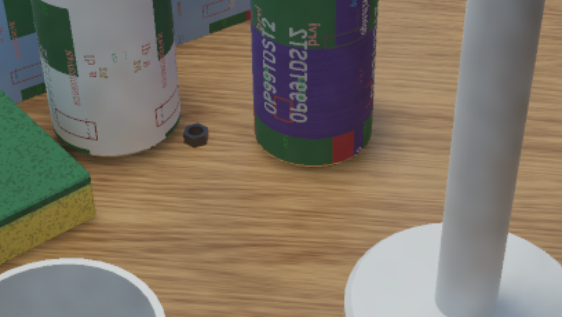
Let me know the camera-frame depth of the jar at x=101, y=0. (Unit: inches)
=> 20.4 inches.
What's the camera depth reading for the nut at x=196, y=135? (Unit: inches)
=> 23.2 inches.
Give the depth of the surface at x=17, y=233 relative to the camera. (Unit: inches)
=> 20.4 inches.
